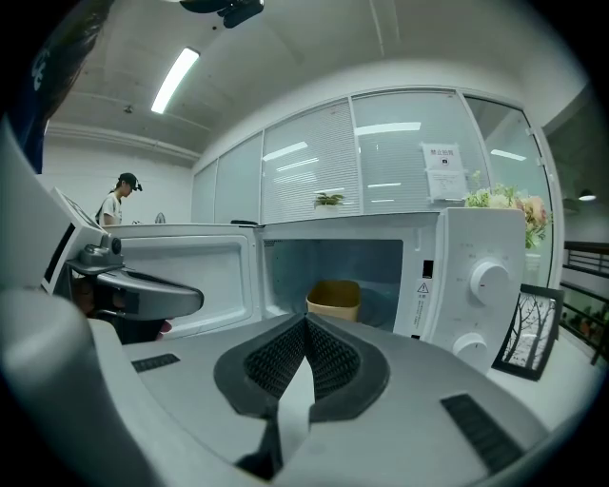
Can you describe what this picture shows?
A wide-angle view from a gripper facing an open white microwave with a tan container inside, with a person in a dark cap, flowers and frosted glass panels in the background.

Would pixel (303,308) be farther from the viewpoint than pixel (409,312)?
yep

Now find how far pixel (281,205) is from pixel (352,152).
I'd say 0.835 m.

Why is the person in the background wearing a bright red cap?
The person's cap is actually dark, not bright red.

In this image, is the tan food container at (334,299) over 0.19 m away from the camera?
yep

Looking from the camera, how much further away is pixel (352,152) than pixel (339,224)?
Estimated 0.864 m.

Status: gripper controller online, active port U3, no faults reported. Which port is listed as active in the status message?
Port U3

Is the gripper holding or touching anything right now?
The gripper doesn't appear to be holding anything.

